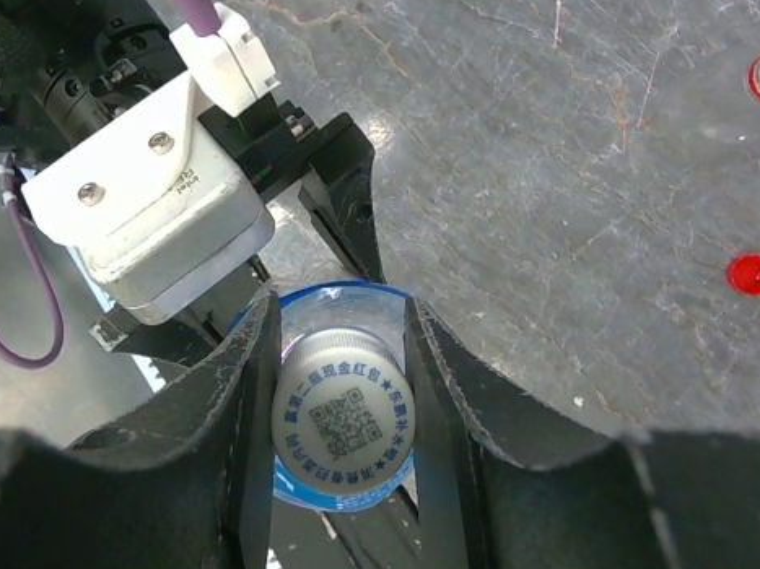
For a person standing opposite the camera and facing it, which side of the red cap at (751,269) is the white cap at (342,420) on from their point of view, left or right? Right
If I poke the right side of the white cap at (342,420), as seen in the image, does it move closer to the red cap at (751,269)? No
